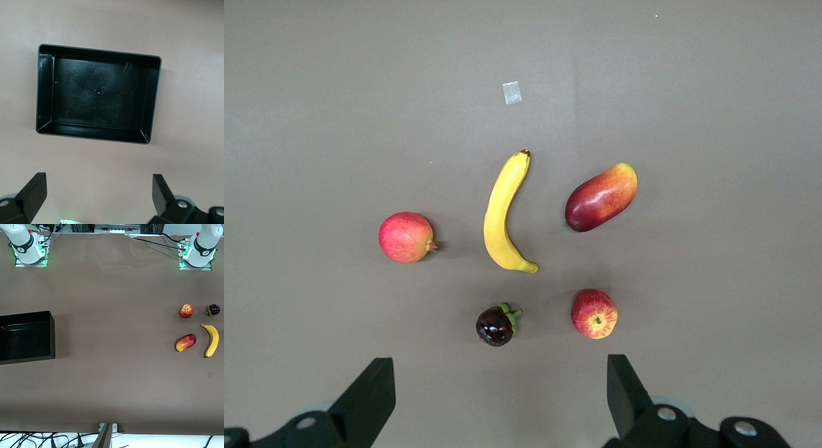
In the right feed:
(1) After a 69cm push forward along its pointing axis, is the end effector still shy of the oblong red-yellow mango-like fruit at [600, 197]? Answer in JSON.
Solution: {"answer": false}
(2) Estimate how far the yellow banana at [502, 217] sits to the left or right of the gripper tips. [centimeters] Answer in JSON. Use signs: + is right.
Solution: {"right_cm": -2.4}
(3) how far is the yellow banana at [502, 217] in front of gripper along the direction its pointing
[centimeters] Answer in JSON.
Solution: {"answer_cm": 37.7}
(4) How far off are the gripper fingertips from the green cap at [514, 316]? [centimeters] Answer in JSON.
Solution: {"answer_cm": 42.6}
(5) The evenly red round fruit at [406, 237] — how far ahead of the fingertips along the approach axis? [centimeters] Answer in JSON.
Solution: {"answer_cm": 35.4}
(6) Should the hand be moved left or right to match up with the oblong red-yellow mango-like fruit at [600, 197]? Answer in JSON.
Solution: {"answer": "right"}
